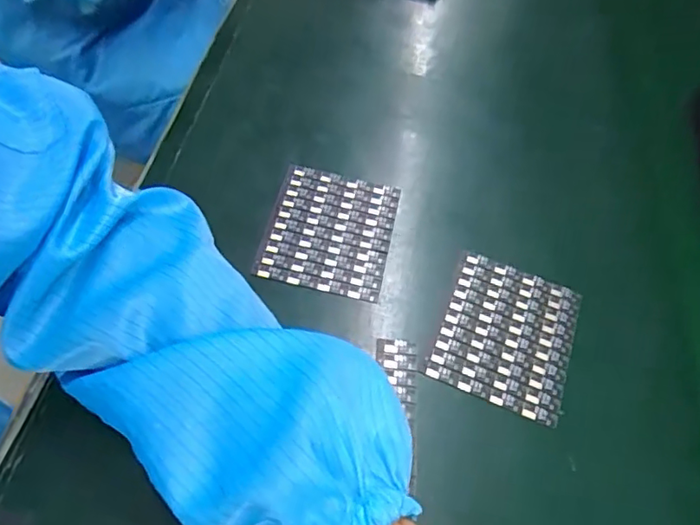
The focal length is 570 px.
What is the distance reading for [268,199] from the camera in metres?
0.402

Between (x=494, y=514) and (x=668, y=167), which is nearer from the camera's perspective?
(x=494, y=514)

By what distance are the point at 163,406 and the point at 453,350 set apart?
17.8 centimetres

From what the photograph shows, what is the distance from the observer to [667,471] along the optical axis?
0.323 meters

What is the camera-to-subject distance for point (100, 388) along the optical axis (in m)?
0.262

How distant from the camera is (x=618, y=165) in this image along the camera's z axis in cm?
44.7

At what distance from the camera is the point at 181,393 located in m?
0.243

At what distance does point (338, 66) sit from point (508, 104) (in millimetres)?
150

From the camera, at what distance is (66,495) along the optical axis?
0.286 meters

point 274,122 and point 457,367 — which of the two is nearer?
point 457,367

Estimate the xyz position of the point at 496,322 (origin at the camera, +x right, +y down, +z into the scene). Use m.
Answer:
(0.093, 0.038, 0.361)

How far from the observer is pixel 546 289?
377 mm

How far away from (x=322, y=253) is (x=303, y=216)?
33 millimetres

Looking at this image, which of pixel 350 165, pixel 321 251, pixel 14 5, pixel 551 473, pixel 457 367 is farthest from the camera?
pixel 14 5

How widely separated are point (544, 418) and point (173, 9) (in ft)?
2.057

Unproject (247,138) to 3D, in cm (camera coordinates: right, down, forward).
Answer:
(-7.9, -9.6, 43.9)

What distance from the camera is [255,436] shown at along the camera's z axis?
22.7 centimetres

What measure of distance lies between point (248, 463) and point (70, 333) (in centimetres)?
11.2

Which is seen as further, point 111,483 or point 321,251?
point 321,251

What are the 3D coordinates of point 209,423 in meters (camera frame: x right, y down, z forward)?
(-0.059, 0.067, 0.237)

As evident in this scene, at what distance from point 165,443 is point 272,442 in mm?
52

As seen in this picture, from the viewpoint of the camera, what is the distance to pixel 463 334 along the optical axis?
35.4 centimetres

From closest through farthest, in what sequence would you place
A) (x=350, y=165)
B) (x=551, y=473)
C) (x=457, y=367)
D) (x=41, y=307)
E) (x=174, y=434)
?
1. (x=174, y=434)
2. (x=41, y=307)
3. (x=551, y=473)
4. (x=457, y=367)
5. (x=350, y=165)
